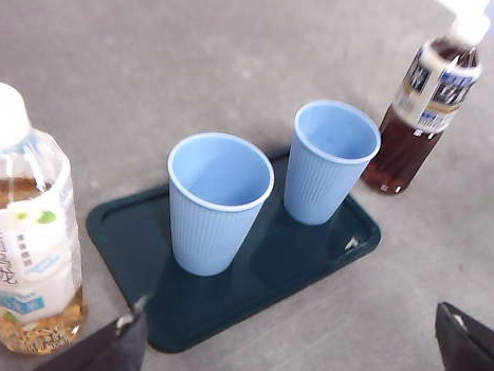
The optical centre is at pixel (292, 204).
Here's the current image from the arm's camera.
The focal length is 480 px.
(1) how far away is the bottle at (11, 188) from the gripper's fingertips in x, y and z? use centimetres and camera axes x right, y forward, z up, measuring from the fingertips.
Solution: (-14.2, 11.8, 3.8)
